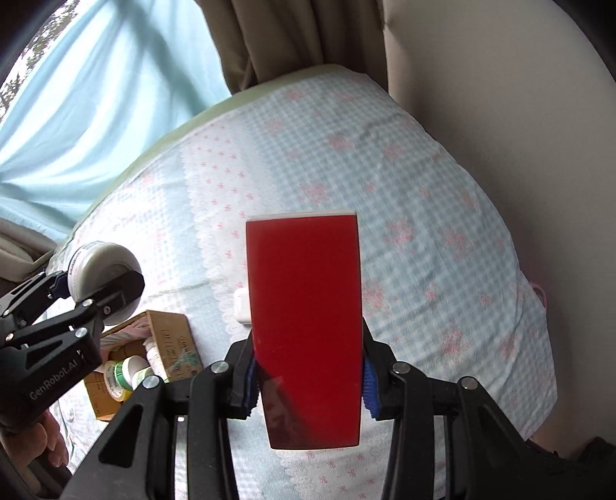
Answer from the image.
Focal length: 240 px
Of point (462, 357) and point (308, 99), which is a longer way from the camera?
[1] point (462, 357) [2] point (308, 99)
2
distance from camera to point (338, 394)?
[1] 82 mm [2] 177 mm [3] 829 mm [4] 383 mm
1
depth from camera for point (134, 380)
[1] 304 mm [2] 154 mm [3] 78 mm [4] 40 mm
1
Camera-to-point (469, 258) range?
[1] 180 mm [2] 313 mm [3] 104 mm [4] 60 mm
2
